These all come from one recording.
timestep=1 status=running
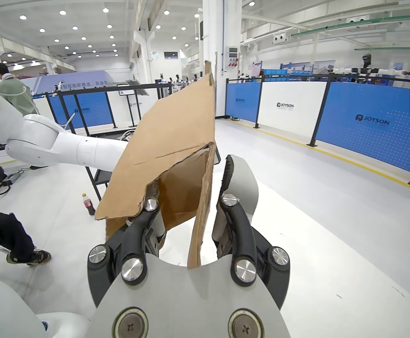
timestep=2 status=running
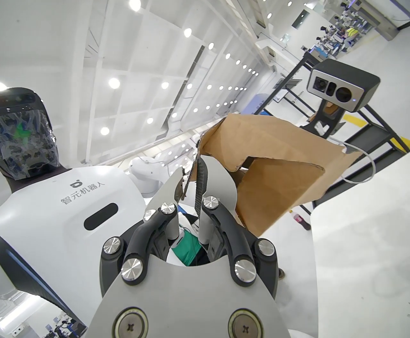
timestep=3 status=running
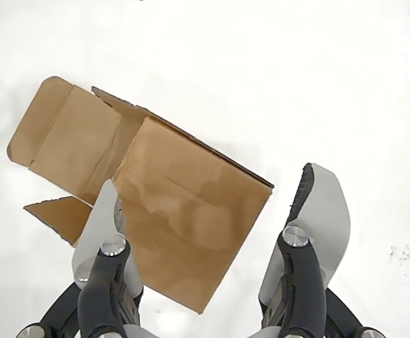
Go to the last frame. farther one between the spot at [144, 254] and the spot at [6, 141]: the spot at [6, 141]
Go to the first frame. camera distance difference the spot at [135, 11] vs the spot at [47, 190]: 2.32 m
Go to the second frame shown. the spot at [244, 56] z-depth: 5.48 m
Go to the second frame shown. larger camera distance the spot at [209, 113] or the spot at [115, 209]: the spot at [209, 113]
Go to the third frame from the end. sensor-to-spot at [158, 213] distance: 0.09 m
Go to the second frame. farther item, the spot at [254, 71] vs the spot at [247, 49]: the spot at [254, 71]
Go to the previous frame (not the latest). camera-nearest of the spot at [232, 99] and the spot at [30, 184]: the spot at [30, 184]
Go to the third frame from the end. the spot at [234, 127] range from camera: 3.93 m
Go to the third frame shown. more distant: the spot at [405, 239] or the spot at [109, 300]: the spot at [405, 239]
